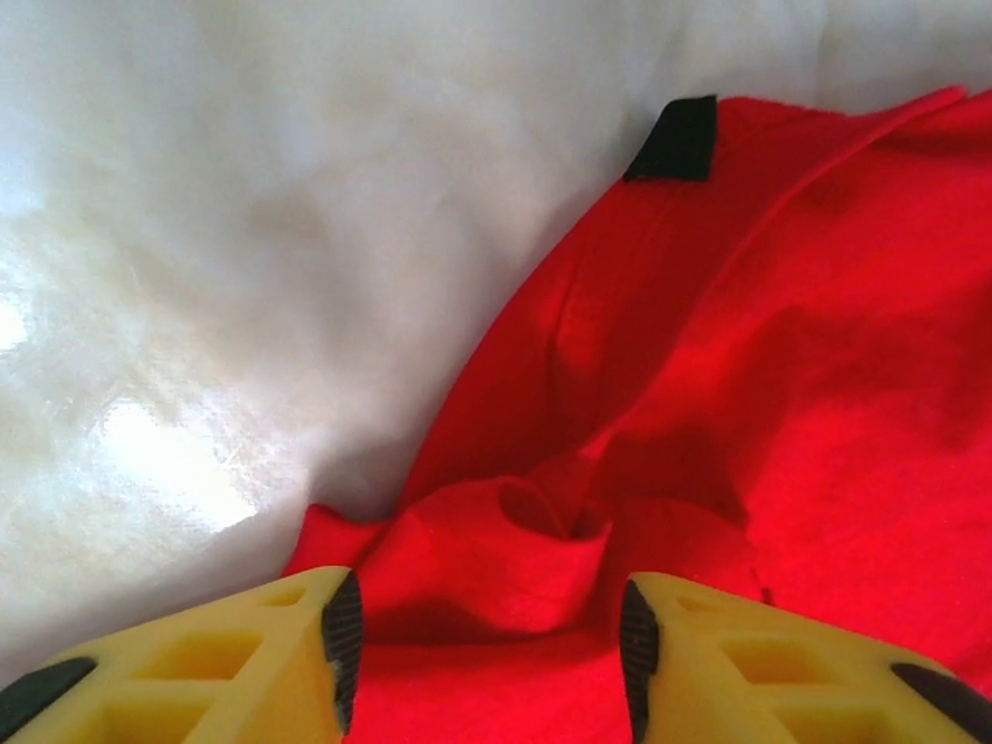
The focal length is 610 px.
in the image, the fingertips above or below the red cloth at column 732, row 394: below
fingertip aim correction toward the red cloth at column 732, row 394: right by 5.8 cm / up by 0.4 cm
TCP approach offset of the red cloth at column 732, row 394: 6.2 cm
